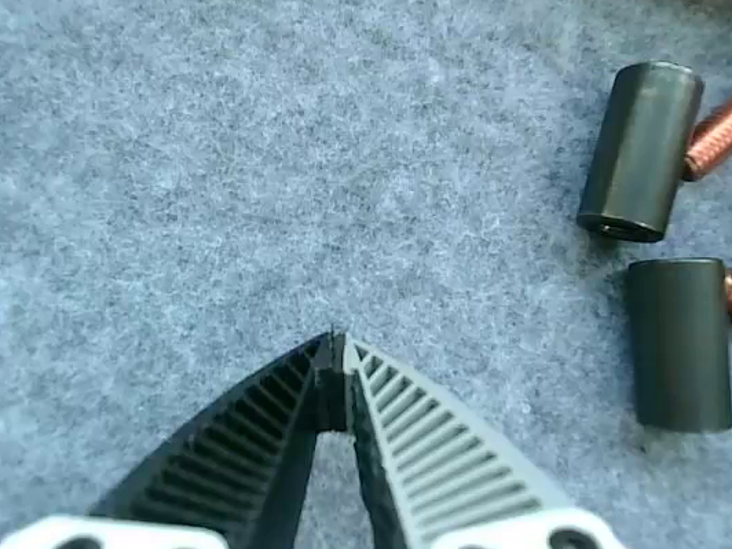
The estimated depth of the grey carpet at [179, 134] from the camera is thirteen centimetres.
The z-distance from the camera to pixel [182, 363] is thirteen centimetres.
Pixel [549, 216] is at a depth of thirteen centimetres.
